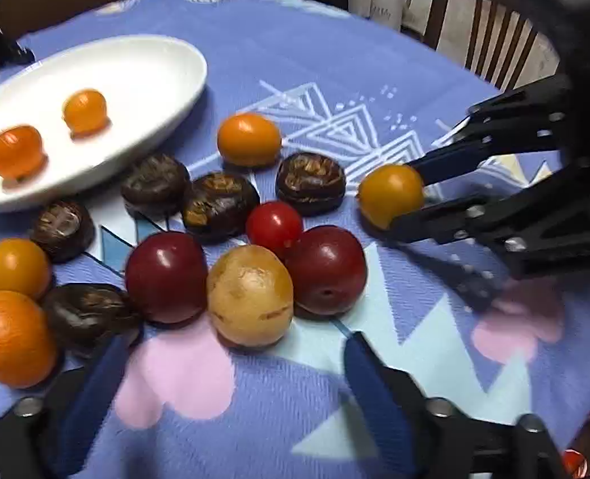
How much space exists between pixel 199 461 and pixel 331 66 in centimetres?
34.8

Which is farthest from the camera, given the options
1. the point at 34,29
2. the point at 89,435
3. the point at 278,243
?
the point at 34,29

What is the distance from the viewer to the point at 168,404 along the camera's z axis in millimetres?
128

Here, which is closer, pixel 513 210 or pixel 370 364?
pixel 370 364

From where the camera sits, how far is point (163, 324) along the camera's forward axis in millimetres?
151

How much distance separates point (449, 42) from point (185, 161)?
1.489 meters

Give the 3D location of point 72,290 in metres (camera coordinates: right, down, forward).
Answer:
(-0.094, 0.022, 0.126)

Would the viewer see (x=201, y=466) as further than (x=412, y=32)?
No

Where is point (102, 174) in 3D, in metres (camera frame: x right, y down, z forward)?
(-0.112, -0.040, 0.181)

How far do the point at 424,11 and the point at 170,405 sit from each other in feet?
5.258

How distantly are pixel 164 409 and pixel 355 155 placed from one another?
0.641 ft

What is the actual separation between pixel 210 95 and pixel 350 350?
0.826ft

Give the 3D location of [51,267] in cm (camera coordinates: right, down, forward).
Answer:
(-13.8, 1.6, 16.4)

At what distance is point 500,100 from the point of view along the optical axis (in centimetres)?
17.4

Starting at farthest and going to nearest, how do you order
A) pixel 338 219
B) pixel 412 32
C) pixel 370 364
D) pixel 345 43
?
pixel 412 32
pixel 345 43
pixel 338 219
pixel 370 364

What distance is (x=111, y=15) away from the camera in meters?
0.486

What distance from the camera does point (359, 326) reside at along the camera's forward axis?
0.516 feet

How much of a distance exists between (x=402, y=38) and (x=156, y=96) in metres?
0.320

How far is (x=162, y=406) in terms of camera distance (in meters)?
0.127

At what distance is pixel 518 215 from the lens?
12.7 cm

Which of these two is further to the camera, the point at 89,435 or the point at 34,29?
the point at 34,29

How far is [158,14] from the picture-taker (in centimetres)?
44.6

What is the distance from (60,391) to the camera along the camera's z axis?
2.64 inches
